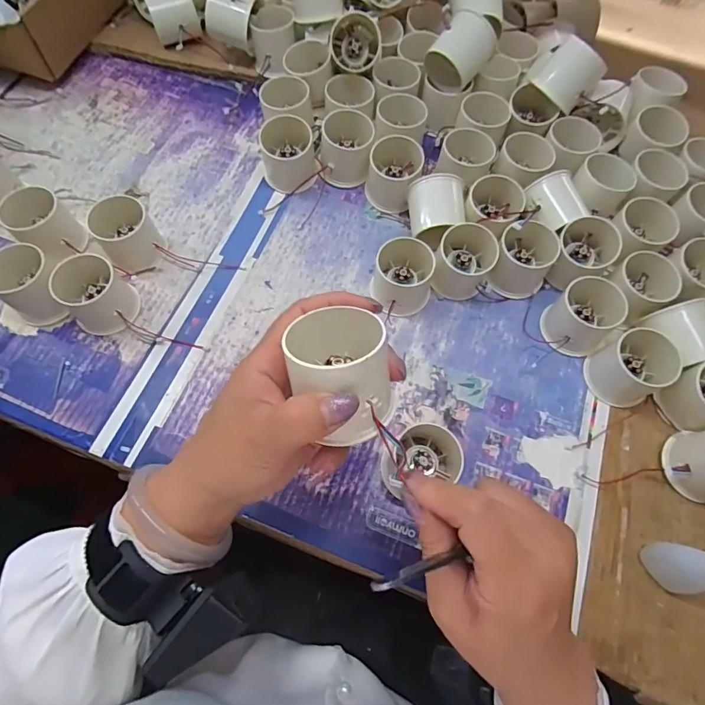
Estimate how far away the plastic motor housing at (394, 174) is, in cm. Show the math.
Endpoints: (395, 134), (395, 214)
True size ≈ 7.9 cm
Size in pixels = 214 - 134 = 80 px
Focal length ≈ 450 px
Depth = focal length × true size / size in pixels = 450 × 7.9 / 80 = 44.4 cm
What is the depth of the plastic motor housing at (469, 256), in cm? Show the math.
Endpoints: (465, 222), (465, 300)
True size ≈ 7.3 cm
Size in pixels = 300 - 222 = 78 px
Depth = focal length × true size / size in pixels = 450 × 7.3 / 78 = 42.1 cm
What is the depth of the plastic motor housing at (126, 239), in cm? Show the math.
Endpoints: (104, 198), (146, 270)
True size ≈ 7.7 cm
Size in pixels = √((146 - 104)² + (270 - 198)²) = 83 px
Depth = focal length × true size / size in pixels = 450 × 7.7 / 83 = 41.7 cm
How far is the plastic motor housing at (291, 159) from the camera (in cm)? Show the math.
Endpoints: (285, 114), (285, 194)
True size ≈ 8.0 cm
Size in pixels = 194 - 114 = 80 px
Depth = focal length × true size / size in pixels = 450 × 8.0 / 80 = 45.0 cm
